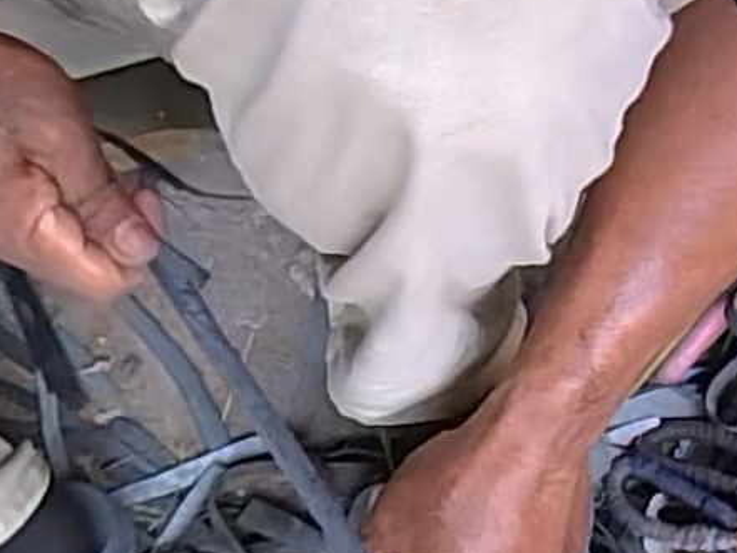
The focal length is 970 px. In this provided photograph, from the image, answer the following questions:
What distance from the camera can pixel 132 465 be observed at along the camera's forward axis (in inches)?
25.34

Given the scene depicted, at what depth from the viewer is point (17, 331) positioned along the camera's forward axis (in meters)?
0.687

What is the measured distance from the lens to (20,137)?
14.89 inches

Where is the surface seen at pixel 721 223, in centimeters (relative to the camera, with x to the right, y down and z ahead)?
(13.8, -2.1, 36.1)

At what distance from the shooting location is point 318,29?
0.696 ft

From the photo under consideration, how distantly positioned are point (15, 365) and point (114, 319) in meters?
0.066

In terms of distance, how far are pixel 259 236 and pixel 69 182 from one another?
289mm

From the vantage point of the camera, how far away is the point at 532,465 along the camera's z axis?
40.4 centimetres

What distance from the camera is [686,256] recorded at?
36.9cm

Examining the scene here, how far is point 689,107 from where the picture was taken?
0.358 metres

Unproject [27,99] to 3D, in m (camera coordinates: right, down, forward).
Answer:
(-0.119, -0.065, 0.378)

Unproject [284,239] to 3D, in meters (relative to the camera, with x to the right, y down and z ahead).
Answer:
(-0.052, -0.025, 0.675)

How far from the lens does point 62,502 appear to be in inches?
23.01

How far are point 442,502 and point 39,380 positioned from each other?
354 millimetres

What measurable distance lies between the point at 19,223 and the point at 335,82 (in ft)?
0.661

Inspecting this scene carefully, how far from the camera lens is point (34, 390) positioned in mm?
673
